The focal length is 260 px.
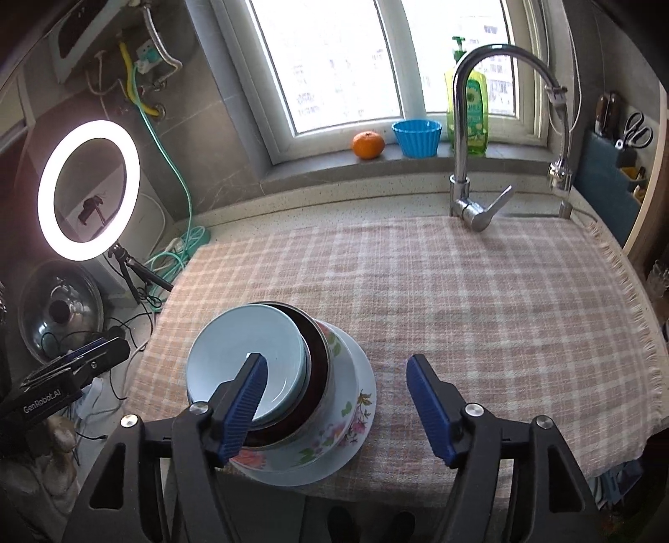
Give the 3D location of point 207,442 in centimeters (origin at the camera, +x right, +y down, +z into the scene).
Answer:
(-4.0, 4.7, 6.2)

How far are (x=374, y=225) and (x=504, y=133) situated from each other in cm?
49.7

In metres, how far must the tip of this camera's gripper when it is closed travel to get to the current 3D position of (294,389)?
0.068

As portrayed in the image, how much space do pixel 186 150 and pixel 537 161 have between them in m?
0.878

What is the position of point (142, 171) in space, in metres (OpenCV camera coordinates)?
(-0.585, -0.361, 0.555)

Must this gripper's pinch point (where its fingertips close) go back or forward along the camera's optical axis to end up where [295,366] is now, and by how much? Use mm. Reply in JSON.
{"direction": "forward", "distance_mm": 59}

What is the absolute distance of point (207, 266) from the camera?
1.668 feet

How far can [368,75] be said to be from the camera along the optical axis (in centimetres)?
47.1

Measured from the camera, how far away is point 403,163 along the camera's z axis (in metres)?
0.515

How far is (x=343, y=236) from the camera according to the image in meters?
0.460

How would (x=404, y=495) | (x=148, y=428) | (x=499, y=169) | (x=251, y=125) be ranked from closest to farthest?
(x=148, y=428), (x=404, y=495), (x=499, y=169), (x=251, y=125)

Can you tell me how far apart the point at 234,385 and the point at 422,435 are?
224mm

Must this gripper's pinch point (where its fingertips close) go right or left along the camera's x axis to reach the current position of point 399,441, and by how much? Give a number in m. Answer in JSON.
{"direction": "right", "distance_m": 0.066}

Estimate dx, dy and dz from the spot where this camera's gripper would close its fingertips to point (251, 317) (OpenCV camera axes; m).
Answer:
(-0.078, -0.012, 0.096)

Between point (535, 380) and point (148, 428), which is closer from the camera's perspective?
point (148, 428)

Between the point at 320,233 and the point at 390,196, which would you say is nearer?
the point at 320,233

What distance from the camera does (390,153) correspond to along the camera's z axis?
540 millimetres

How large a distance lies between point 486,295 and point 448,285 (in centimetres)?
5.7

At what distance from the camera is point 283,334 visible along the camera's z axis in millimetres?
210

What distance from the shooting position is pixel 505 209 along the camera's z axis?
1.494 feet

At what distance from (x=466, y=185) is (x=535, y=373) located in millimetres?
314

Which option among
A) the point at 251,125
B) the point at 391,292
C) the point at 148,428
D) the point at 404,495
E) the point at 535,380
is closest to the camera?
the point at 148,428

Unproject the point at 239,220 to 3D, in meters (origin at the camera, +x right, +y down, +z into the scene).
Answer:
(-0.271, -0.195, 0.671)

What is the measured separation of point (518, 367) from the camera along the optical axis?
0.792ft

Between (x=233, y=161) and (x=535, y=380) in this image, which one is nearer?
(x=535, y=380)

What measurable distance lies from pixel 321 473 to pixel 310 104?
0.751 m

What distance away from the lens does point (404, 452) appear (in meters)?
0.223
